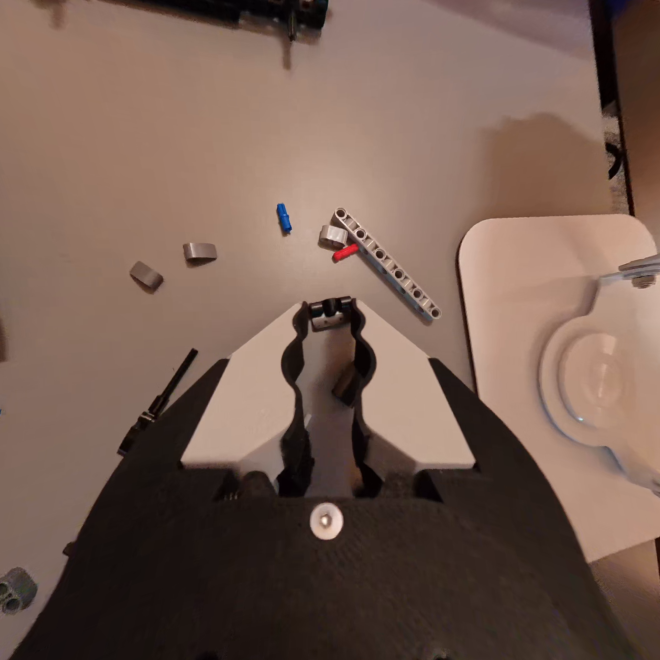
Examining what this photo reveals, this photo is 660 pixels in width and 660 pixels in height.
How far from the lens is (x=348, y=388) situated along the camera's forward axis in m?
0.15

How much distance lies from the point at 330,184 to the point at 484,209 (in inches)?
4.14

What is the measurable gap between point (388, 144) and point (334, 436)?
0.18m

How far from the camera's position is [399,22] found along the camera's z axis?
18.3 centimetres

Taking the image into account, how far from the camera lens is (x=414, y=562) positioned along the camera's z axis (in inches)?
1.76

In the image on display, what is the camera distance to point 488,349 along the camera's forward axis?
175 millimetres

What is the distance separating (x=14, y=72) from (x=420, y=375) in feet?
0.78

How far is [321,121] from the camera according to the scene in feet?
0.55

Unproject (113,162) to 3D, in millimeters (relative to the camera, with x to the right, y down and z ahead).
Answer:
(-112, -86, 142)

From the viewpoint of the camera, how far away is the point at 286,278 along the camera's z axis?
0.16 m

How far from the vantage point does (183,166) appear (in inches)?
5.88

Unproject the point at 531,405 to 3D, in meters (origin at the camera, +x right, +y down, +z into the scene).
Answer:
(0.130, 0.048, 0.178)

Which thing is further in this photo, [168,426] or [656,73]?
[656,73]

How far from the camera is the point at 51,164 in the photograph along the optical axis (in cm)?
13.7

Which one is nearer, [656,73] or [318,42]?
[318,42]

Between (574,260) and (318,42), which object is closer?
(318,42)

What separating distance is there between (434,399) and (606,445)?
190 millimetres

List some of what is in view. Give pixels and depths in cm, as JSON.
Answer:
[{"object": "red pin", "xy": [344, 252], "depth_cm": 16.0}, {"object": "long grey holed beam", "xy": [387, 264], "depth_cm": 16.2}, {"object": "small grey liftarm", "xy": [333, 235], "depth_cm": 15.6}, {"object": "blue pin", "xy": [284, 218], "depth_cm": 15.3}, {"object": "dark assembly", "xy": [278, 14], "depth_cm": 16.2}]
